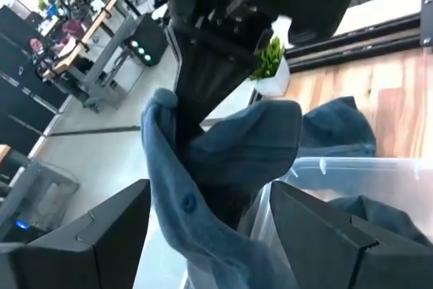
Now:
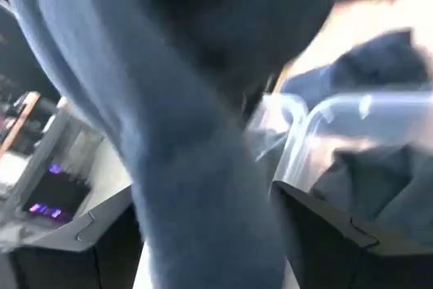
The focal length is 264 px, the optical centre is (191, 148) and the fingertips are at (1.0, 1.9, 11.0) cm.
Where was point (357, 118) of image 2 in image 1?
[319, 174]
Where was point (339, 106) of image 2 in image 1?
[303, 164]
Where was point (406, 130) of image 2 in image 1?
[358, 184]
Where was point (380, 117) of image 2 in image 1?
[336, 174]
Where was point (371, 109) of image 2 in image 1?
[329, 167]
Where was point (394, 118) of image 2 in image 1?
[347, 176]
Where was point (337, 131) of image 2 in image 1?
[303, 185]
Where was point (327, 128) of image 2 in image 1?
[295, 182]
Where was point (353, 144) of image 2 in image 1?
[318, 196]
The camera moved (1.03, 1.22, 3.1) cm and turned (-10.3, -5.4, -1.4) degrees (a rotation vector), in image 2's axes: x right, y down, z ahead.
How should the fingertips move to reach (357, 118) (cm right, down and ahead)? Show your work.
In image 1: (319, 174)
Lens distortion: small, but the point shifts too little to triangulate reliably
Estimated depth ≈ 27.6 cm
Right of the camera ≈ 17.6 cm
Down from the camera ≈ -3.2 cm
Offset = (right, down, depth) − fingertips = (17.6, -3.2, 27.6) − (1.0, 1.9, 11.0) = (16.6, -5.1, 16.6) cm
Would the fingertips close on that exact spot? no
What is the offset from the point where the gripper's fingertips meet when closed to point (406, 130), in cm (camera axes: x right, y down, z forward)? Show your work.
In image 1: (358, 184)
Lens distortion: small, but the point shifts too little to triangulate reliably
Estimated depth ≈ 26.5 cm
Right of the camera ≈ 22.0 cm
Down from the camera ≈ -1.8 cm
Offset = (right, down, depth) − fingertips = (22.0, -1.8, 26.5) − (1.0, 1.9, 11.0) = (21.0, -3.7, 15.5) cm
Would the fingertips close on that exact spot? no
